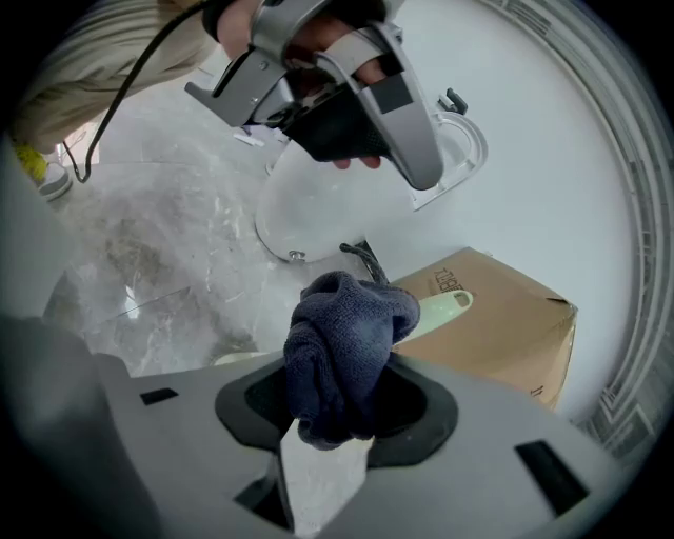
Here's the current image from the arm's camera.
bunched cloth pixel:
(343,353)
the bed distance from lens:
Not found.
the surface at (211,192) to the surface at (487,283) dist:
35.9 in.
